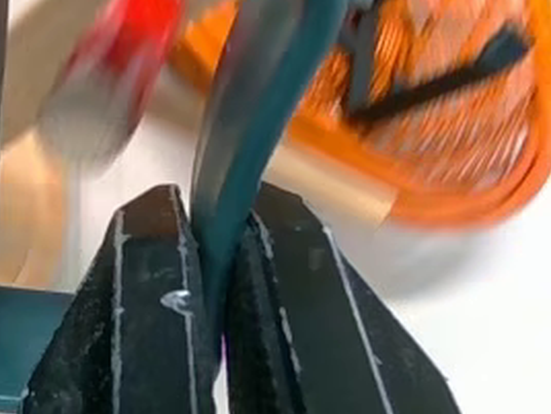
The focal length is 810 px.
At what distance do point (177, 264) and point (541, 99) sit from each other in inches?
12.21

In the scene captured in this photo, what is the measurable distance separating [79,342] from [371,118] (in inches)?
9.83

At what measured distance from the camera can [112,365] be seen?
65 millimetres

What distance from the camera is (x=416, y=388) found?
0.226ft

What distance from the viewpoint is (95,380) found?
6.5 cm

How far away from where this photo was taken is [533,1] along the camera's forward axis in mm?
360

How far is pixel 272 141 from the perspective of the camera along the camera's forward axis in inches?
2.94

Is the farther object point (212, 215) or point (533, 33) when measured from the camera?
point (533, 33)

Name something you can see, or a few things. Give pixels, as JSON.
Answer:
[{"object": "red-tipped peg", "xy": [118, 46]}]

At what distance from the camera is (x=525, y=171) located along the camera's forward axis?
0.346 metres

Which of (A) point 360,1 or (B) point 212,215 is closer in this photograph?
(B) point 212,215

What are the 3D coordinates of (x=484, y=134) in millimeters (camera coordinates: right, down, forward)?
(81, -29, 340)

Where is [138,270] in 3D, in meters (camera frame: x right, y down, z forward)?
(-0.012, 0.006, 0.073)

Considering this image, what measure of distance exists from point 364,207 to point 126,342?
0.699ft

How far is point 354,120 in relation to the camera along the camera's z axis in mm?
308

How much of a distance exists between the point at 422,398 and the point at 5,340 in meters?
0.061

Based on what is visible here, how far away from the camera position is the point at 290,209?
3.28 inches
